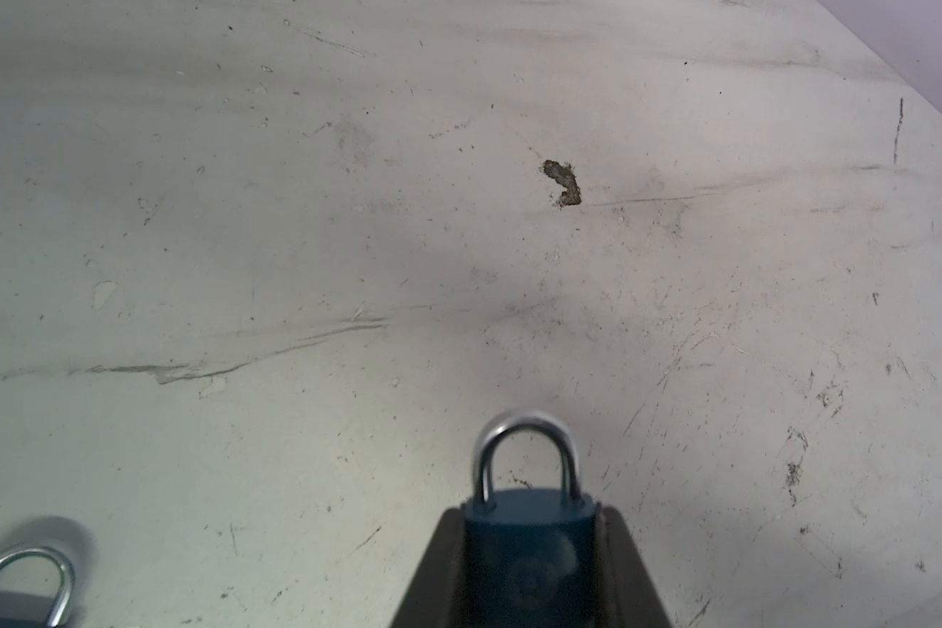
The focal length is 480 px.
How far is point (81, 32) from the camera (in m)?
0.21
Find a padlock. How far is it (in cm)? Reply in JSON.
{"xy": [529, 529], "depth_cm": 8.2}
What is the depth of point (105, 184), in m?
0.20
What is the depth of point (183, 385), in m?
0.20
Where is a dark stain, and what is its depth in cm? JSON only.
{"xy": [562, 171], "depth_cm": 29.6}
